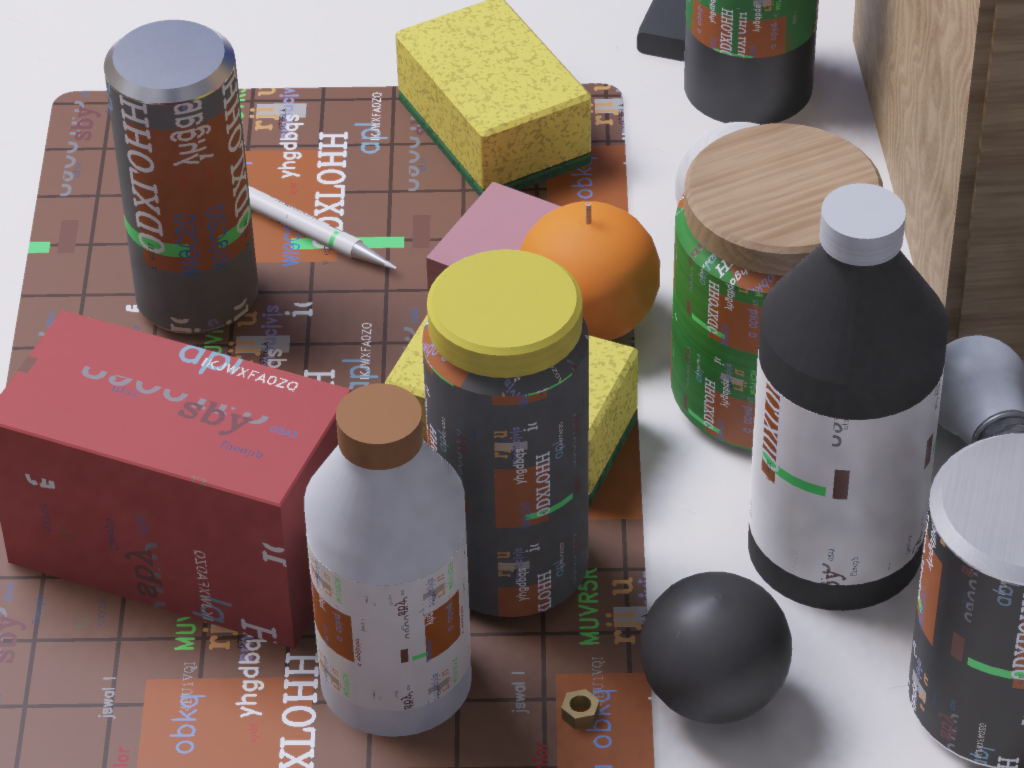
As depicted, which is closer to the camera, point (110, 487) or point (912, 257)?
point (110, 487)

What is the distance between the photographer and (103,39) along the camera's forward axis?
4.758 feet

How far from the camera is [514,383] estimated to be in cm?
109.2

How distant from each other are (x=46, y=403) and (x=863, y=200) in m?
0.318

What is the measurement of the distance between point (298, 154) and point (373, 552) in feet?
1.169

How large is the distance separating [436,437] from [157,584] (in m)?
0.134

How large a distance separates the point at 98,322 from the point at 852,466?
0.299m

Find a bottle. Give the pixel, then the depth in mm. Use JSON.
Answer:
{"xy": [388, 569], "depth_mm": 1077}

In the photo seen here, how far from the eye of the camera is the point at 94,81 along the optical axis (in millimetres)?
1427

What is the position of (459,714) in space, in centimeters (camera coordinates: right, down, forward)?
(-2.0, 12.5, 114.9)

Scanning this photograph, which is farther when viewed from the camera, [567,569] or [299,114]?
[299,114]

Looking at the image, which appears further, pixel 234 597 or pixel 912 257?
pixel 912 257

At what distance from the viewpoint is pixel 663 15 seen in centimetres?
143.4

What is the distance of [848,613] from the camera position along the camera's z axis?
1184 millimetres

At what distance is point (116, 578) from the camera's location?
1186 millimetres

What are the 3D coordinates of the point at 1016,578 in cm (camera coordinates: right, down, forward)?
(17.5, 6.7, 105.3)

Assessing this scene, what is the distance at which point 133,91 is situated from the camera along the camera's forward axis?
1.210 meters

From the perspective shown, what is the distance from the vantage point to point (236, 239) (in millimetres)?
1272

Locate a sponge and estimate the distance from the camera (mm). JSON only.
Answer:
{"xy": [493, 97], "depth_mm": 1348}
